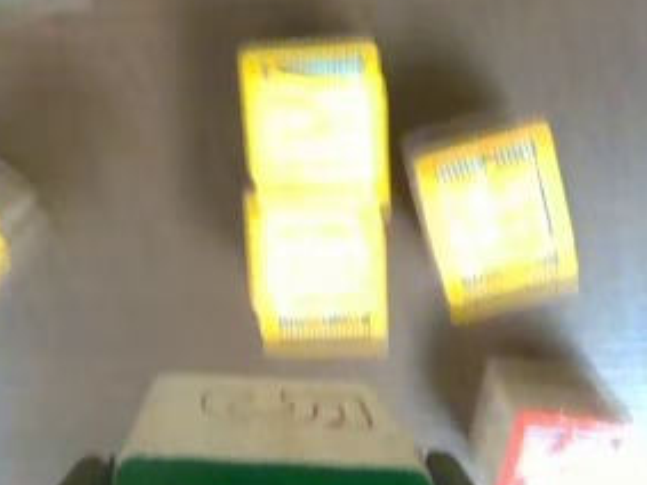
range to point (129,481) (cm):
7.1
point (234,165) distance from viewpoint (cm):
20.2
nearer item, point (222,456) vs point (259,364):
point (222,456)
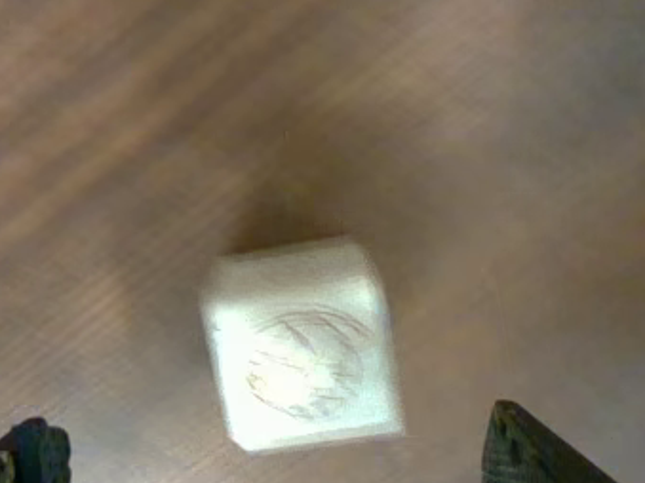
range to point (88,457) (cm):
14.5
point (364,132) distance from viewpoint (cm):
13.3
